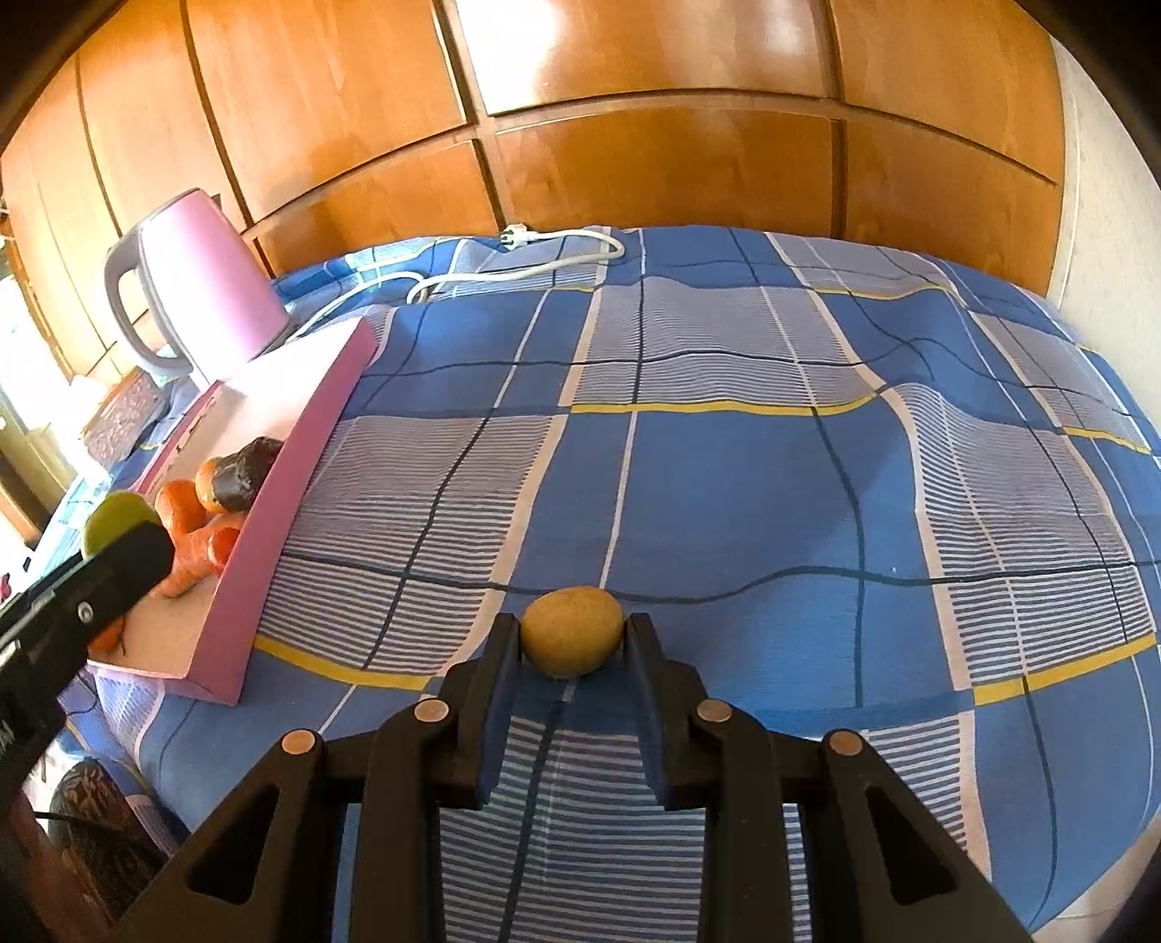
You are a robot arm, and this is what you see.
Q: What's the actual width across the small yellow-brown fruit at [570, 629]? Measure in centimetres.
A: 2.7 cm
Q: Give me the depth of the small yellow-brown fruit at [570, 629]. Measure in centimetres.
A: 11.2 cm
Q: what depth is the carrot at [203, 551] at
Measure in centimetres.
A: 17.7 cm
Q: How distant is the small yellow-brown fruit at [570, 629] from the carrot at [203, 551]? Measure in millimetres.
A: 206 mm
